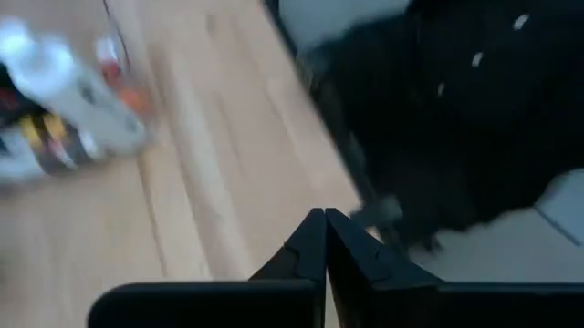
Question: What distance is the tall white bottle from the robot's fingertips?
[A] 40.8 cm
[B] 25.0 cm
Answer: [B]

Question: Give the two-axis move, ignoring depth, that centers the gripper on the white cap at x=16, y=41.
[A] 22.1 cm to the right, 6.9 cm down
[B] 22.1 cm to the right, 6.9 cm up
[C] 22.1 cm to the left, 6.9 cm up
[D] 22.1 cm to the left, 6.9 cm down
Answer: [C]

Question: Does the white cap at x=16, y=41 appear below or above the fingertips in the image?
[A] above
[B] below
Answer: [A]

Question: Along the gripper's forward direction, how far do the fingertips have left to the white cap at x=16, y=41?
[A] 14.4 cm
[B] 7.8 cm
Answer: [A]

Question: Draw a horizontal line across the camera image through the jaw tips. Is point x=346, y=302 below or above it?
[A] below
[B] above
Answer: [A]

